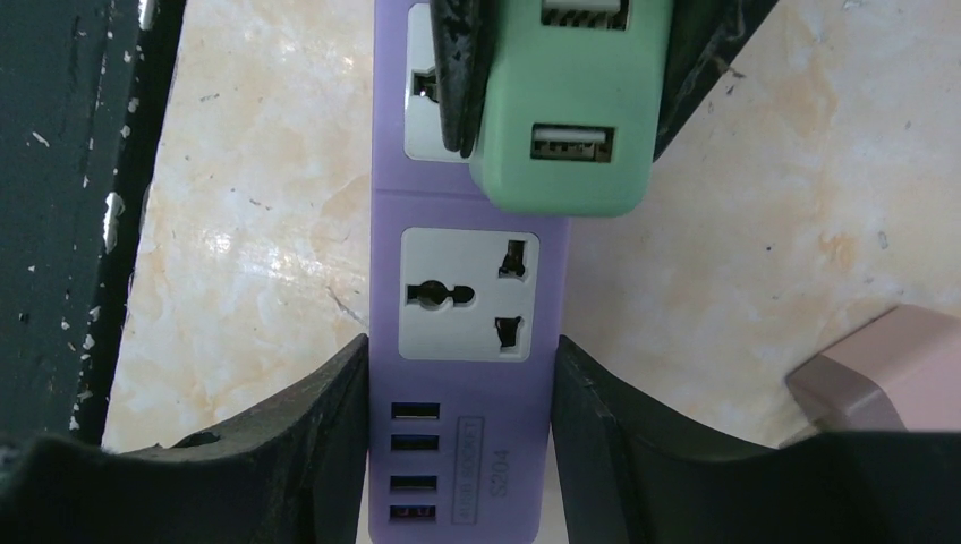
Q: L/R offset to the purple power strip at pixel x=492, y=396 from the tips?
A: Taken left-right from the claw, the purple power strip is located 0.7 centimetres to the right.
